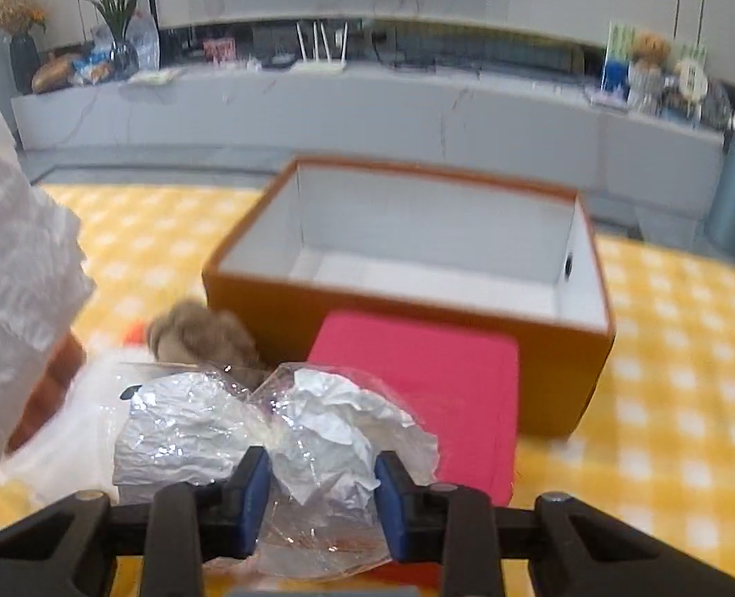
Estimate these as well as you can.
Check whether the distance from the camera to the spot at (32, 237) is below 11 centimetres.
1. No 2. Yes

1

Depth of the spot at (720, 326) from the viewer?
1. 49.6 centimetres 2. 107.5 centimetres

1

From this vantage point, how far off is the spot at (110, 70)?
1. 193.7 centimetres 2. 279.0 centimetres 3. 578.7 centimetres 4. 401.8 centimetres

1

